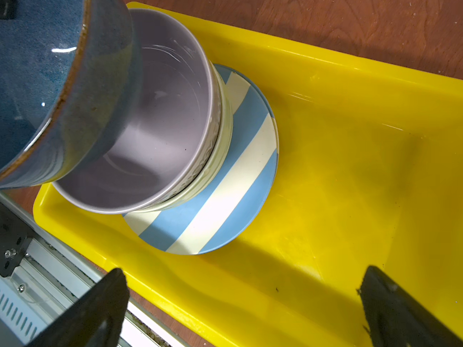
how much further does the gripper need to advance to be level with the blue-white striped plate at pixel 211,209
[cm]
14.0 cm

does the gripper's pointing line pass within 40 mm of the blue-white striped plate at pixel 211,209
no

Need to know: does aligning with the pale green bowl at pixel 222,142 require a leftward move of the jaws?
yes

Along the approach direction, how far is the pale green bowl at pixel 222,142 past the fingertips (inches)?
4.7 in

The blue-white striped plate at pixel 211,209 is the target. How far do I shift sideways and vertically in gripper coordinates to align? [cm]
left: 3.2 cm, down: 8.7 cm

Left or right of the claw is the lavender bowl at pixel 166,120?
left

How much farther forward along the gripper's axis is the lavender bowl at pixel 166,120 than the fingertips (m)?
0.157 m

